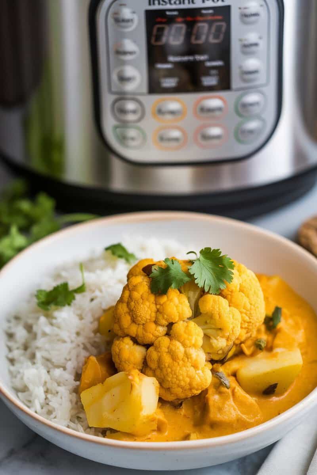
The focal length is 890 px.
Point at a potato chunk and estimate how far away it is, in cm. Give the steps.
Pixel: (123, 403)
Edges: (83, 405), (157, 401)
Size in the image = √((157 - 83)² + (405 - 401)²) = 74 px
Physical size ≈ 4.0 cm
Distance = focal length × physical size / size in the image = 890 × 4.0 / 74 = 48.1 cm
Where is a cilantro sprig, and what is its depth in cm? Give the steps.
Pixel: (198, 271)
Edges: (151, 280), (233, 266)
Size in the image = √((233 - 151)² + (280 - 266)²) = 83 px
Physical size ≈ 4.6 cm
Distance = focal length × physical size / size in the image = 890 × 4.6 / 83 = 49.3 cm
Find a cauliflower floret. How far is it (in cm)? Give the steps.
Pixel: (147, 308)
Edges: (114, 309), (190, 306)
Size in the image = √((190 - 114)² + (309 - 306)²) = 76 px
Physical size ≈ 4.2 cm
Distance = focal length × physical size / size in the image = 890 × 4.2 / 76 = 49.2 cm
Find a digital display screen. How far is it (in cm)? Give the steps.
Pixel: (189, 50)
Edges: (154, 92), (226, 6)
Size in the image = √((226 - 154)² + (92 - 6)²) = 112 px
Physical size ≈ 7.6 cm
Distance = focal length × physical size / size in the image = 890 × 7.6 / 112 = 60.4 cm
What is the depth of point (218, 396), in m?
0.496
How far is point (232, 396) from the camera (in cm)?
49.8
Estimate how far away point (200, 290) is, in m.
0.506
